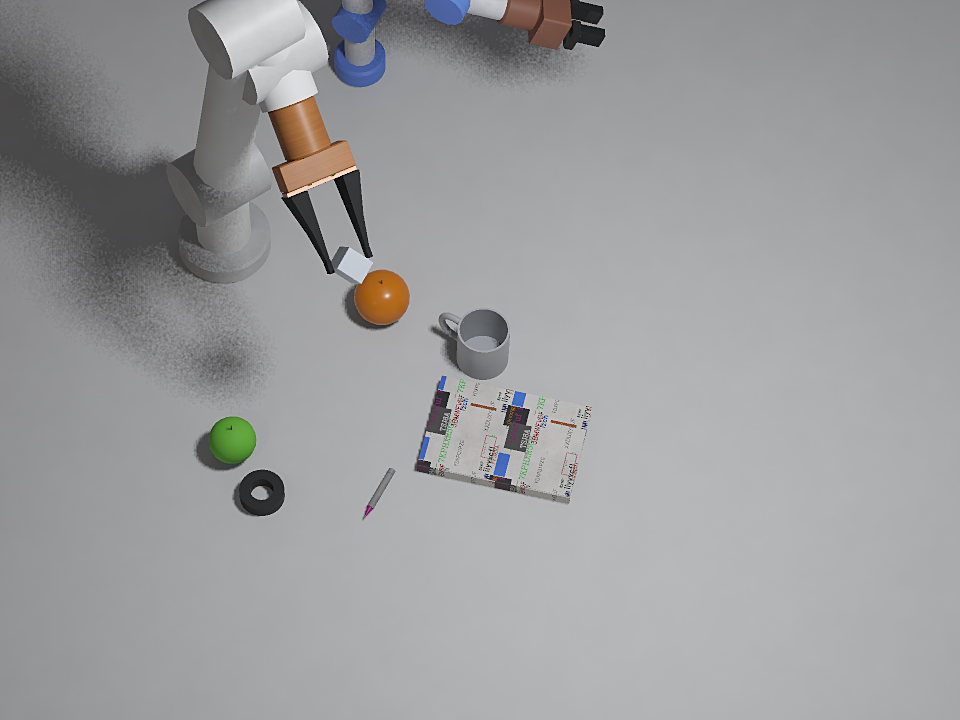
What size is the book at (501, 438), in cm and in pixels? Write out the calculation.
Real size ≈ 21.4 cm
Opposite edges: (429, 423), (580, 455)
Size in the image = sqrt((580 - 429)^2 + (455 - 423)^2) = 154 px
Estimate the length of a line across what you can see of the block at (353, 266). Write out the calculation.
Real size ≈ 4.8 cm
Opposite edges: (334, 255), (365, 274)
Size in the image = sqrt((365 - 334)^2 + (274 - 255)^2) = 36 px
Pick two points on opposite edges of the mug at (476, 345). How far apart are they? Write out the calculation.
Real size ≈ 9.8 cm
Opposite edges: (472, 310), (481, 379)
Size in the image = sqrt((481 - 472)^2 + (379 - 310)^2) = 70 px
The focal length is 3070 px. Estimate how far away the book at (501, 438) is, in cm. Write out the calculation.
Depth = focal length * real size / size in the image = 3070 * 21.4 / 154 = 426.6 cm
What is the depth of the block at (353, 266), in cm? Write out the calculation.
Depth = focal length * real size / size in the image = 3070 * 4.8 / 36 = 409.3 cm
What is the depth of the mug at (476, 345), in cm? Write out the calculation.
Depth = focal length * real size / size in the image = 3070 * 9.8 / 70 = 429.8 cm
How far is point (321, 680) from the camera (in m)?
4.062
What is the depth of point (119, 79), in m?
4.554
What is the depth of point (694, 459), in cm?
424.6
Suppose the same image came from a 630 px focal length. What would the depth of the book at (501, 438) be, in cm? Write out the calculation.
Depth = focal length * real size / size in the image = 630 * 21.4 / 154 = 87.5 cm
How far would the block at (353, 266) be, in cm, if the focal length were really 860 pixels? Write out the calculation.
Depth = focal length * real size / size in the image = 860 * 4.8 / 36 = 114.7 cm
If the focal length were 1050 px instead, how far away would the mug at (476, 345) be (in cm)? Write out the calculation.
Depth = focal length * real size / size in the image = 1050 * 9.8 / 70 = 147.0 cm
